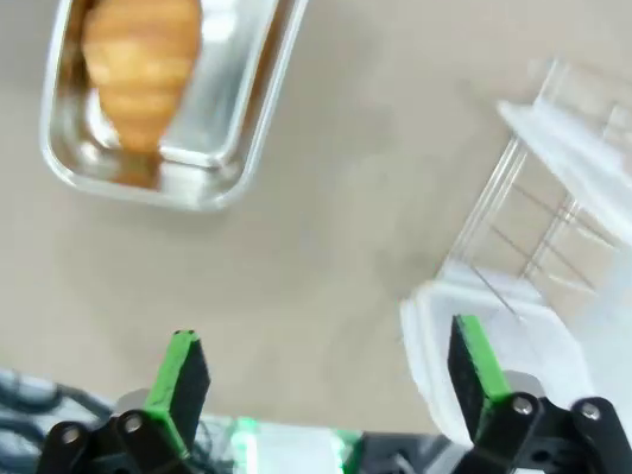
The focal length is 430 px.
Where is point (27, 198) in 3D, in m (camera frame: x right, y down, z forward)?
(-0.226, -0.029, 0.287)

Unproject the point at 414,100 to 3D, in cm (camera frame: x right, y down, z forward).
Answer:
(6.9, -9.8, 29.3)

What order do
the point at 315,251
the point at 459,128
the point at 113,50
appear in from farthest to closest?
the point at 315,251 → the point at 459,128 → the point at 113,50

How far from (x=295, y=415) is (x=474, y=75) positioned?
0.36 meters

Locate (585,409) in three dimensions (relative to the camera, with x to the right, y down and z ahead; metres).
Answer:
(0.064, 0.042, 0.084)

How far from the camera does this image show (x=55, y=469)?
75mm

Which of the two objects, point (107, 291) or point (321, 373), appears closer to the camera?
point (107, 291)

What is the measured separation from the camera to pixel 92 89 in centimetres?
25.3

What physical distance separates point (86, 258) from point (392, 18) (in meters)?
0.29

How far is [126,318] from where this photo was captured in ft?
1.12

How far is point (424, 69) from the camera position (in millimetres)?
283

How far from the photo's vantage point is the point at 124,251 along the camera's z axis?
0.32 meters

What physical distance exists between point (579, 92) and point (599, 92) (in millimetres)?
26

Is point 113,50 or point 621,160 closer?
point 113,50

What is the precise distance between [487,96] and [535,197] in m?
0.11

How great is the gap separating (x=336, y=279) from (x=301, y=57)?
17.8 centimetres

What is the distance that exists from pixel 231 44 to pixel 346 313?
0.24 metres

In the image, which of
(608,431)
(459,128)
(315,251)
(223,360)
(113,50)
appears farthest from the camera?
(223,360)

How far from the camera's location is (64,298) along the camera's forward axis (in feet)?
1.09

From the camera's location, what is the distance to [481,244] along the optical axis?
36.2 cm

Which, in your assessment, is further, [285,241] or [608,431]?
[285,241]

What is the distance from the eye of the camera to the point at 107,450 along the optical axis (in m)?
0.09

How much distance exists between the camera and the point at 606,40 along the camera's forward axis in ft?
0.94
